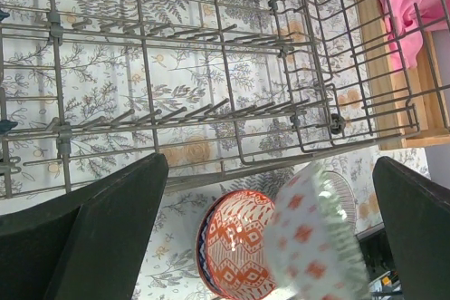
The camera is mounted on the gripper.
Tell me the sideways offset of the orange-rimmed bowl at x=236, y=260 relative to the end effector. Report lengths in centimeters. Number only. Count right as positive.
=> -4.1
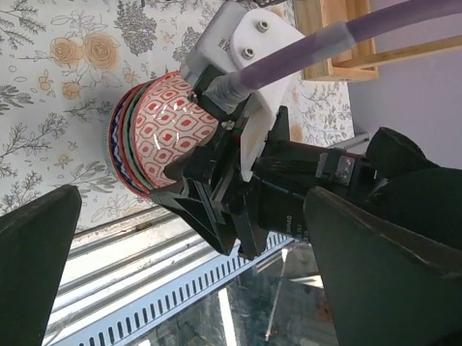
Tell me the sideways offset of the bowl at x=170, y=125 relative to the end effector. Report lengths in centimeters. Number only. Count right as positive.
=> -2.7
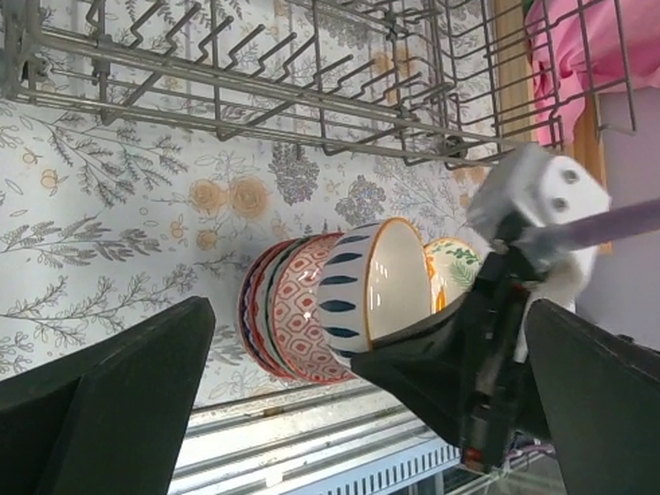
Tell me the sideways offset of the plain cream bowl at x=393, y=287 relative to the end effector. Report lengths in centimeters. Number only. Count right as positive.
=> +1.4
